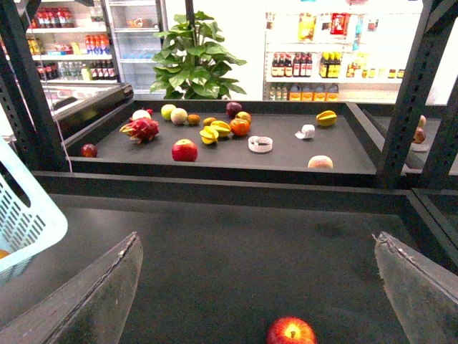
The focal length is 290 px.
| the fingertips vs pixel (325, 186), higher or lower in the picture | Lower. |
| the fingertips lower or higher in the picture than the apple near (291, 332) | Higher. |
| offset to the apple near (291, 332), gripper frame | Right: 0.09 meters, down: 0.35 meters, forward: 0.18 meters. |
